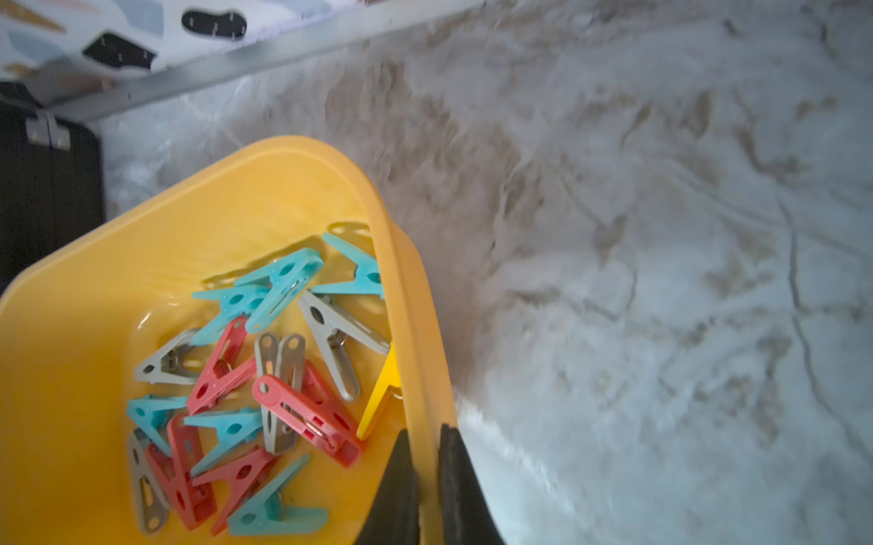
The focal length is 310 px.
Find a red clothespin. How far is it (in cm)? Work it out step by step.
Position in the image: (325, 426)
Opposite edges: (281, 380), (362, 445)
Size in pixels = sqrt((362 - 281)^2 + (445 - 380)^2) = 104 px
Real size ≈ 5.1 cm
Distance = focal length * real size / size in pixels = 310 * 5.1 / 104 = 15.2 cm
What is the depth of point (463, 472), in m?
0.074
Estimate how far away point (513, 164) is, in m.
0.157
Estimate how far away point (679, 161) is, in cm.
13.5
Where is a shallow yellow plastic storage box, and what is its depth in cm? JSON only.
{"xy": [92, 309], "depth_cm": 17.7}
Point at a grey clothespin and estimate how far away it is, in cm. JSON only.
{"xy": [332, 322], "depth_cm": 15.4}
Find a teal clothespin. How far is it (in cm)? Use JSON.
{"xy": [259, 517], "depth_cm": 16.4}
